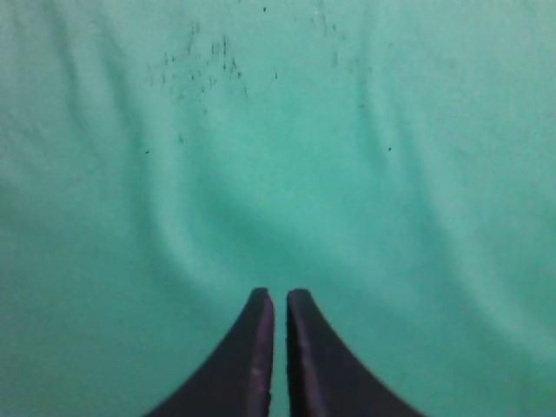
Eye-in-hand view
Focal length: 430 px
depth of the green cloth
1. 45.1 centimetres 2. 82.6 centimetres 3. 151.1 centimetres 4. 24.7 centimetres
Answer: 4. 24.7 centimetres
